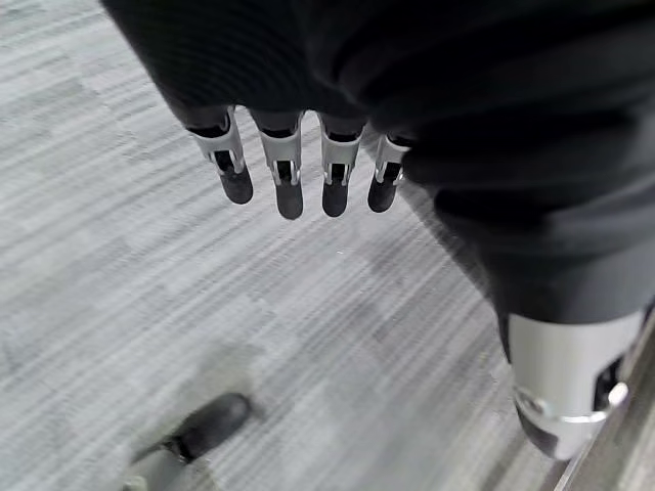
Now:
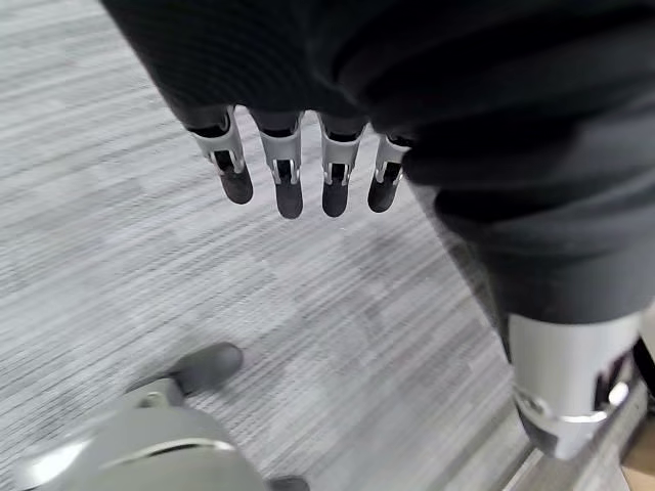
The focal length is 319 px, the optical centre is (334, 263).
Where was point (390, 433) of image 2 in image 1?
[418, 461]
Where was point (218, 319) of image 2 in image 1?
[219, 369]
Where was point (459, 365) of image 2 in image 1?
[480, 375]
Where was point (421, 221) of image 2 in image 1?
[416, 231]
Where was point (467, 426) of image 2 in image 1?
[498, 440]
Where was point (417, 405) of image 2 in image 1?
[442, 426]
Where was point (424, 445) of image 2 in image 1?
[456, 468]
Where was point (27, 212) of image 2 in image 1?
[13, 290]
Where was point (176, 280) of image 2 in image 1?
[172, 336]
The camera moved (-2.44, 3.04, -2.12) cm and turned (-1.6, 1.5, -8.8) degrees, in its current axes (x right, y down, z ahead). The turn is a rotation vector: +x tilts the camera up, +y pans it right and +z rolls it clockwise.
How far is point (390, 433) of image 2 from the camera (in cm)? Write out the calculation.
Same point in image 1: (418, 461)
Lens distortion: small
With the camera's turn undone = (418, 461) rotated by (1.6, -1.5, 8.8) degrees = (378, 457)
Parallax in y = 457 − 433 = 24 px
Pixels from centre = 457 − 263 = 194 px
Depth = (focal length × move down − pixels from centre × move ahead) / parallax = (319 × 3.04 − 194 × (-2.12)) / 24 = (969.76 − (-411.28)) / 24 = 1381.04 / 24 = 57.5 cm
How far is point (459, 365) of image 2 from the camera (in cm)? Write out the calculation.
Same point in image 1: (480, 375)
Lens distortion: small
With the camera's turn undone = (480, 375) rotated by (1.6, -1.5, 8.8) degrees = (451, 384)
Parallax in y = 384 − 365 = 19 px
Pixels from centre = 384 − 263 = 121 px
Depth = (focal length × move down − pixels from centre × move ahead) / parallax = (319 × 3.04 − 121 × (-2.12)) / 19 = (969.76 − (-256.52)) / 19 = 1226.28 / 19 = 64.5 cm
